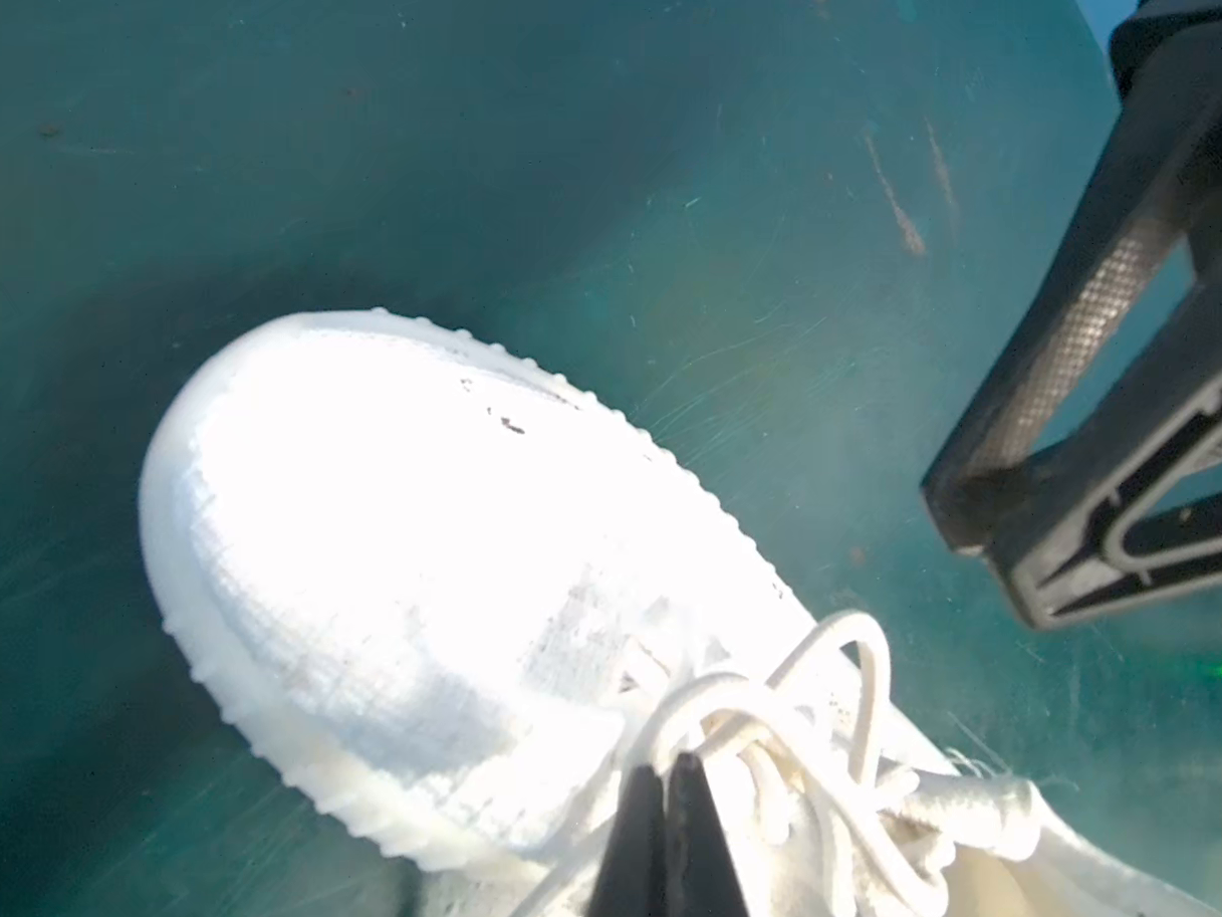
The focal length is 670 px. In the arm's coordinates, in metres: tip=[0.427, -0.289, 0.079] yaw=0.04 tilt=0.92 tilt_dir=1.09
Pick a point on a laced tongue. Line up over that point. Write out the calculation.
Laced tongue: at (747, 716)
Going straight down, the gripper lands at: (573, 753)
Gap right in the image ≈ 0.021 m
Gap up in the image ≈ 0.006 m
Image right, in the arm's axes = (cos(yaw), sin(yaw)) = (cos(0.04), sin(0.04)) = (0.999, 0.040)
Image up, in the arm's axes = (-sin(yaw), cos(yaw)) = (-0.040, 0.999)
Move = gap right * image right + gap up * image up = 0.021 * (0.999, 0.040) + 0.006 * (-0.040, 0.999) = (0.021, 0.007) m
New position = tip + move = (0.427, -0.289) + (0.021, 0.007) = (0.448, -0.282) m
Distance to move = sqrt(0.021^2 + 0.007^2) = 0.022 m
Lined up before the move (within 0.02 m)? 0.022 >= 0.02, so no
